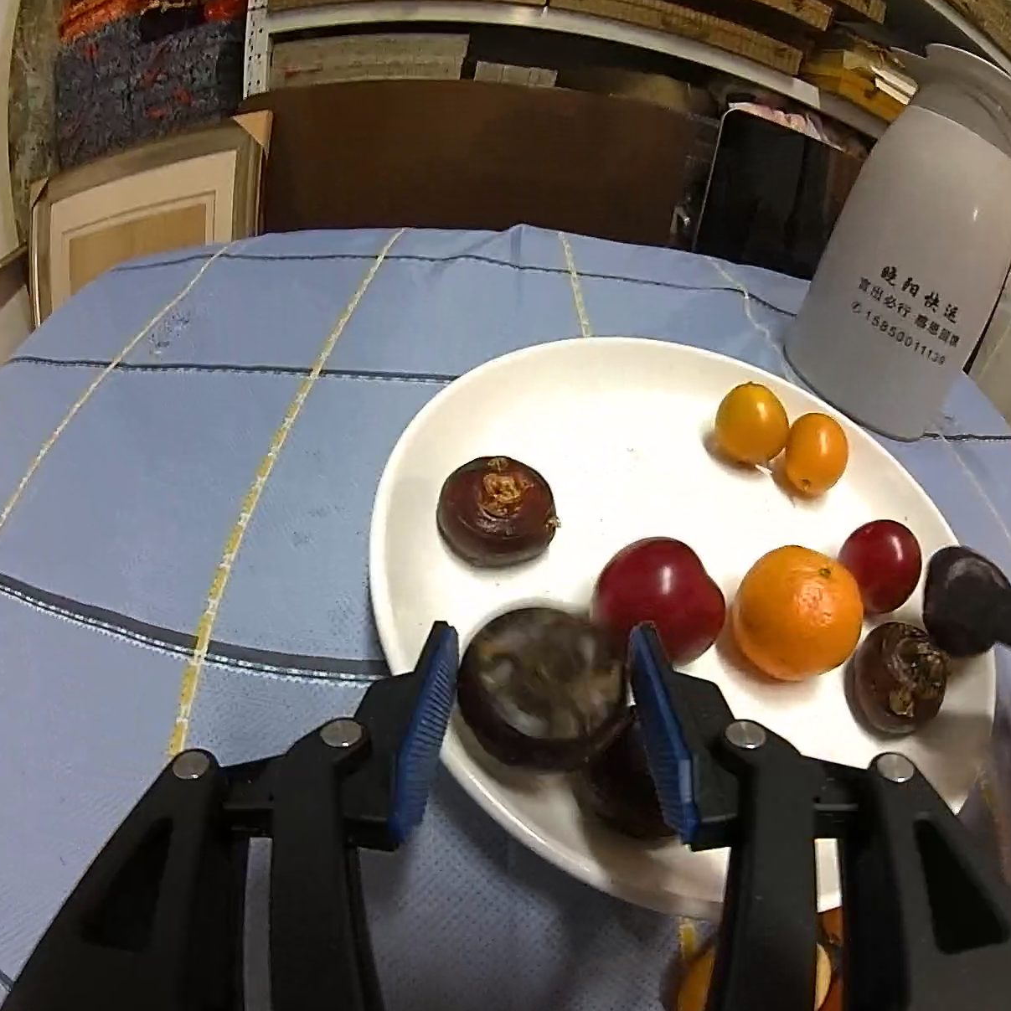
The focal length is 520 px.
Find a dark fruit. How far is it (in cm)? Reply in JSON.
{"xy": [496, 508], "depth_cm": 16.9}
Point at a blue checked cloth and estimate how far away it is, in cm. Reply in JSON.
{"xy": [105, 520], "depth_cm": 17.0}
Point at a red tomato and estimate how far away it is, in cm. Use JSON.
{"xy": [882, 554], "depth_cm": 17.6}
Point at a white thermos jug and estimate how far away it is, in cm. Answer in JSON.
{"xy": [919, 251], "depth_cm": 23.1}
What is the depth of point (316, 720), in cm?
14.1
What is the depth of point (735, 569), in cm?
20.2
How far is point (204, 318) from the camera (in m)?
0.29
